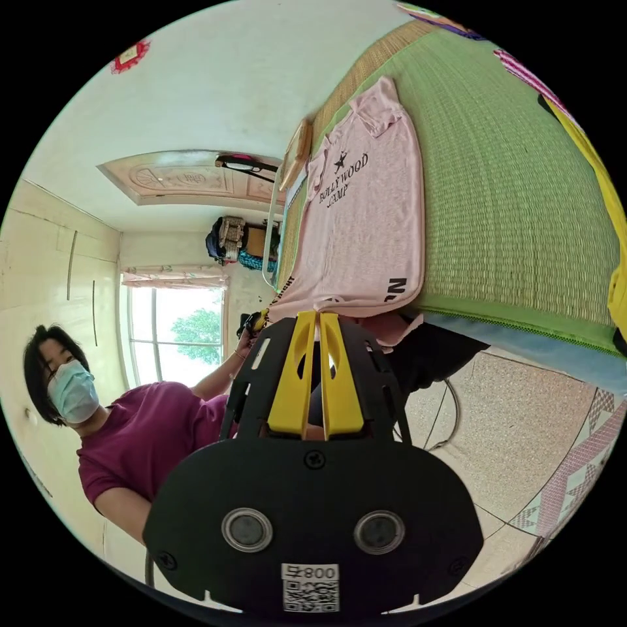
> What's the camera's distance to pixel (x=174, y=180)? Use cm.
Estimated at 127.3cm.
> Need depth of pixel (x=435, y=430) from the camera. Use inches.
Somewhere near 25.7in.
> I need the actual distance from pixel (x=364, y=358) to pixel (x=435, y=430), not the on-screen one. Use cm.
92.8cm
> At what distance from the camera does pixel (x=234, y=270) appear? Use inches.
Close to 116.5in.
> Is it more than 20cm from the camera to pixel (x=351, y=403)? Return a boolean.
False
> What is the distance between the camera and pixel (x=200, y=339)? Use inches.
That's 118.3in.
